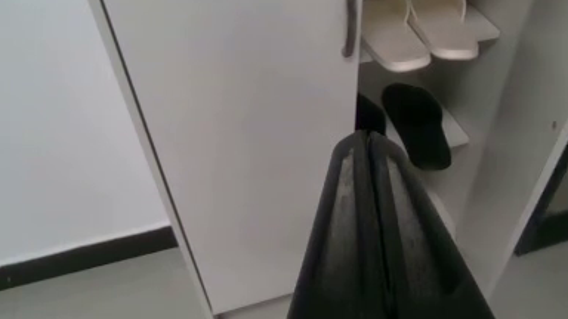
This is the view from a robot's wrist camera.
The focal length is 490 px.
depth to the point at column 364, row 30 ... 24.0 in.
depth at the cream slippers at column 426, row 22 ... 24.5 in.
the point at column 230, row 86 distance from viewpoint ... 19.7 in.
